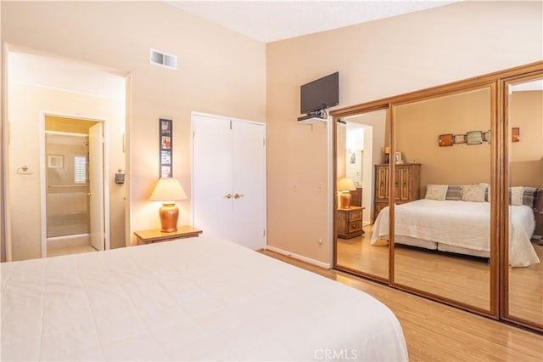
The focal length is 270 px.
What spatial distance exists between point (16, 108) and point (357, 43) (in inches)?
188

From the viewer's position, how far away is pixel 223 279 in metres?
1.46

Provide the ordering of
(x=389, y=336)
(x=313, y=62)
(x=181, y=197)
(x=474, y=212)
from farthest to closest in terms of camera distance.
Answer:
1. (x=313, y=62)
2. (x=181, y=197)
3. (x=474, y=212)
4. (x=389, y=336)

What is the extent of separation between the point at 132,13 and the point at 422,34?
10.9 ft

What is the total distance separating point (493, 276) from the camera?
2.41 meters

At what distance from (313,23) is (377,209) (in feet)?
8.43

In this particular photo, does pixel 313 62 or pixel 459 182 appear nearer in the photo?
pixel 459 182

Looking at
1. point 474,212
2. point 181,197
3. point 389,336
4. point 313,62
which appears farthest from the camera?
point 313,62

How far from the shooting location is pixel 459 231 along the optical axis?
2.75 m

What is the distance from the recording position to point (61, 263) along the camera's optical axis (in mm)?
1750

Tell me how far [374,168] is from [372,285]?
141cm

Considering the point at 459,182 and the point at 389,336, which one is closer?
the point at 389,336

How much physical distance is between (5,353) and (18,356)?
53mm

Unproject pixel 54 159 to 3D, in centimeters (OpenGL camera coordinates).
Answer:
(-416, 41, -513)

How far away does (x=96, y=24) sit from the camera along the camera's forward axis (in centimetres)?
301

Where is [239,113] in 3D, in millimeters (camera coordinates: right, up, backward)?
(-512, 1085, -4305)

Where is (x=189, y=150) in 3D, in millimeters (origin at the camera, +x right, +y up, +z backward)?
(-1152, 424, -3768)

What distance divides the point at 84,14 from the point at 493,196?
4546mm

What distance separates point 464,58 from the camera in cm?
252

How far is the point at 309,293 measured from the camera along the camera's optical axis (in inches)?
50.6

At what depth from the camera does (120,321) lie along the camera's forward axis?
105 cm

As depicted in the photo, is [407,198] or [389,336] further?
[407,198]

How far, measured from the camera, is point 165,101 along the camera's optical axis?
11.6ft
